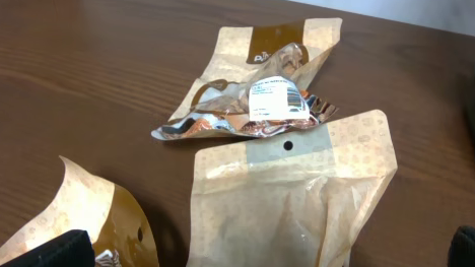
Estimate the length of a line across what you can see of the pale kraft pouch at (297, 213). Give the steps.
True span ≈ 12.2 cm
Edges: (191, 213), (370, 213)
Span in pixels = 370 - 191 = 179 px
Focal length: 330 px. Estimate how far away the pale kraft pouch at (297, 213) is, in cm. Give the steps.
Depth = focal length × true span / span in pixels = 330 × 12.2 / 179 = 22.5 cm
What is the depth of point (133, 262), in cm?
17.7
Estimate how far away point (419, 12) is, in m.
0.520
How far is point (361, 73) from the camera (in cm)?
40.9
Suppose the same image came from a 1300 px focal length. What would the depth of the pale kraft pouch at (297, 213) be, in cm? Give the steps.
Depth = focal length × true span / span in pixels = 1300 × 12.2 / 179 = 88.6 cm
